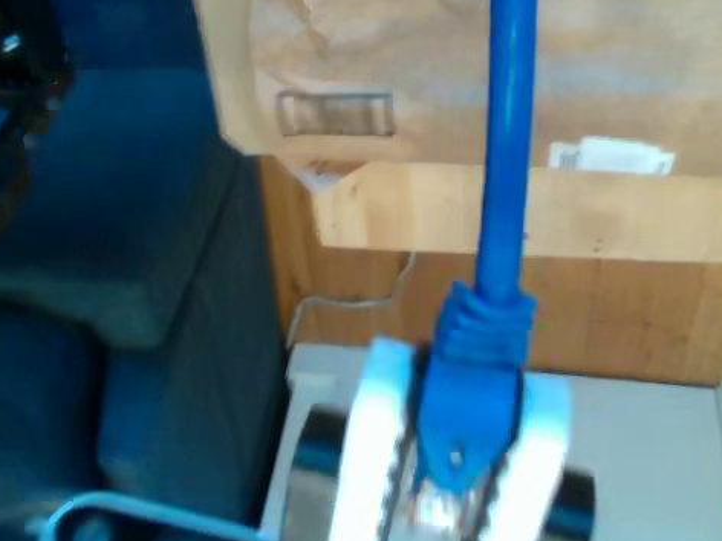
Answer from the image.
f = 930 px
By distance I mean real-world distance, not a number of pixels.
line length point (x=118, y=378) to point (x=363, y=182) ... 58.4 cm
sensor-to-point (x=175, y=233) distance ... 134.4 cm
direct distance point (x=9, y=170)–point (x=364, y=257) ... 143.6 cm
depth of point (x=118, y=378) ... 122.9 cm
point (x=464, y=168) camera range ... 76.5 cm
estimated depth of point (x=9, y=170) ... 60.0 cm
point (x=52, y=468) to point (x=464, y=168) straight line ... 66.1 cm
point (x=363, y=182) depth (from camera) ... 79.2 cm
